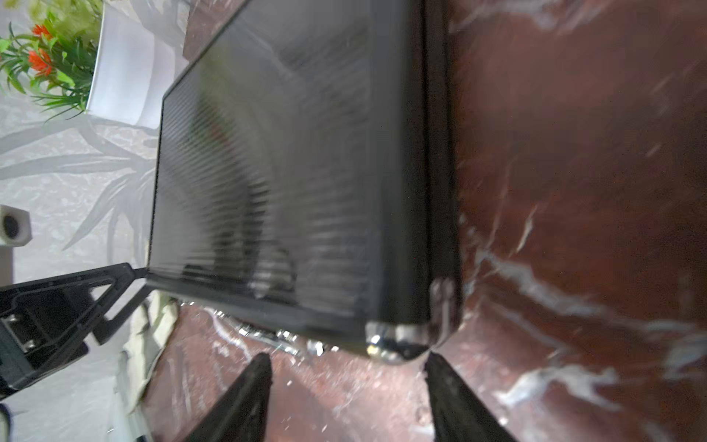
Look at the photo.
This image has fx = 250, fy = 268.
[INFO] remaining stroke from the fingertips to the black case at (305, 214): 3.5 centimetres
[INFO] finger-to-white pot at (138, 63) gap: 39.7 centimetres
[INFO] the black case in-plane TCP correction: 1.8 centimetres left, 4.3 centimetres up
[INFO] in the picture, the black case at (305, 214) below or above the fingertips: above
